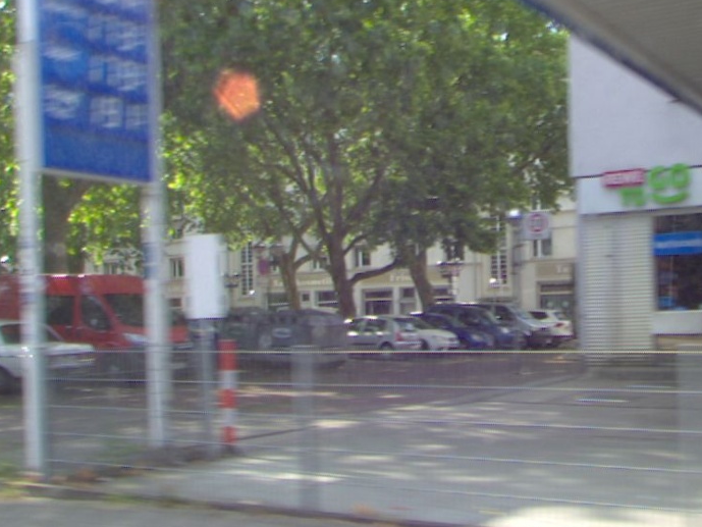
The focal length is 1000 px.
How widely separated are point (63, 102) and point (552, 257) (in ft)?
192

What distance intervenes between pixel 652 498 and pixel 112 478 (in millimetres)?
4289

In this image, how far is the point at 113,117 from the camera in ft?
30.1

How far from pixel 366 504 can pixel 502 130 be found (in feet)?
122

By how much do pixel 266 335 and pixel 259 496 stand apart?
20.1 metres

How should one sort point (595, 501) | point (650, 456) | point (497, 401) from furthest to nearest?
point (497, 401) → point (650, 456) → point (595, 501)

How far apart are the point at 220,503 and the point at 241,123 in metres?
28.7

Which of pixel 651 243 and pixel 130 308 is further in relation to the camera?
pixel 130 308

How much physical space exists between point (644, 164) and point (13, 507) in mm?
15105

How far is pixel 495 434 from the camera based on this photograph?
11.1 m

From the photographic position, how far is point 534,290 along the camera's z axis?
6579cm

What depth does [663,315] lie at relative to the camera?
62.5ft

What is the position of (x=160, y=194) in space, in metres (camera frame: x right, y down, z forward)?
(-1.79, -0.62, 9.75)

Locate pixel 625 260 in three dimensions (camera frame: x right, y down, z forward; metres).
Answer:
(5.52, -0.07, 19.80)

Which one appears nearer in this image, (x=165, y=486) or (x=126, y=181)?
(x=165, y=486)

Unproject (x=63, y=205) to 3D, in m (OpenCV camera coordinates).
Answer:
(-8.13, -1.56, 29.35)

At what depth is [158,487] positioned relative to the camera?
7762mm

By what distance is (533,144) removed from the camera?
42680 millimetres

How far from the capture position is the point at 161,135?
32.0ft

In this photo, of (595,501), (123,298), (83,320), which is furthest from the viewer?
(123,298)

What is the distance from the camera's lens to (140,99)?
31.0ft

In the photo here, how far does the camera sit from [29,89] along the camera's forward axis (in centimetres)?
849

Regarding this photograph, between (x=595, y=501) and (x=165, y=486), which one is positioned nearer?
(x=595, y=501)
